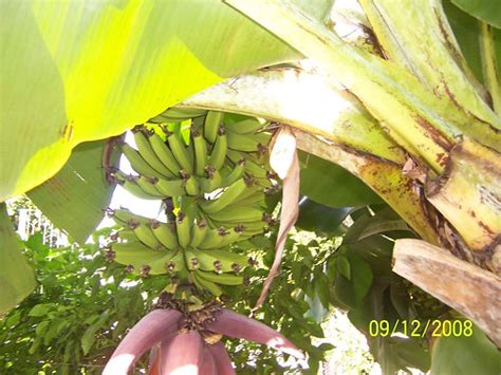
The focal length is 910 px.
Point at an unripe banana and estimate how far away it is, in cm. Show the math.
Location: (178, 114)
Opposite edges: (148, 120), (206, 111)
Size in pixels = √((206 - 148)² + (120 - 111)²) = 59 px
Physical size ≈ 13.5 cm
Distance = focal length · physical size / size in pixels = 910 · 13.5 / 59 = 208.2 cm
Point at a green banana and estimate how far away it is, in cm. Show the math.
Location: (140, 256)
Opposite edges: (112, 249), (168, 259)
Size in pixels = √((168 - 112)² + (259 - 249)²) = 57 px
Physical size ≈ 12.9 cm
Distance = focal length · physical size / size in pixels = 910 · 12.9 / 57 = 205.9 cm
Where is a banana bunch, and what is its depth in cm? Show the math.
Location: (199, 197)
Opposite edges: (171, 273), (222, 114)
Size in pixels = √((222 - 171)² + (273 - 114)²) = 167 px
Physical size ≈ 38.7 cm
Distance = focal length · physical size / size in pixels = 910 · 38.7 / 167 = 210.9 cm
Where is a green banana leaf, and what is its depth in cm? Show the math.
Location: (78, 190)
Opposite edges: (59, 227), (104, 141)
Size in pixels = √((104 - 59)² + (227 - 141)²) = 97 px
Physical size ≈ 23.9 cm
Distance = focal length · physical size / size in pixels = 910 · 23.9 / 97 = 224.2 cm
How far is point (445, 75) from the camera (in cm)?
173.0
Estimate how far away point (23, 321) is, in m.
3.05
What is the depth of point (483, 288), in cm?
161.7
